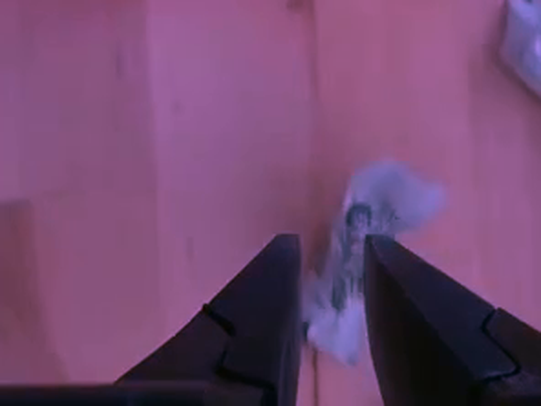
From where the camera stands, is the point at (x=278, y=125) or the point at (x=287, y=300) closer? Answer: point at (x=287, y=300)
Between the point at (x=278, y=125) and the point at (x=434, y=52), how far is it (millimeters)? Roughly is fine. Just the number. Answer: 50
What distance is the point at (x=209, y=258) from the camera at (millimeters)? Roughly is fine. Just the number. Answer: 161
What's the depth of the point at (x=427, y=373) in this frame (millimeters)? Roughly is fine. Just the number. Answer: 77
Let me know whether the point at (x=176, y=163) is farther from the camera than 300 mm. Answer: no
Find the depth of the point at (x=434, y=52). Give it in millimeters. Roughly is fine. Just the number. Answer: 168
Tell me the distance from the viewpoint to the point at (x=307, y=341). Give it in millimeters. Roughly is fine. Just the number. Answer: 167
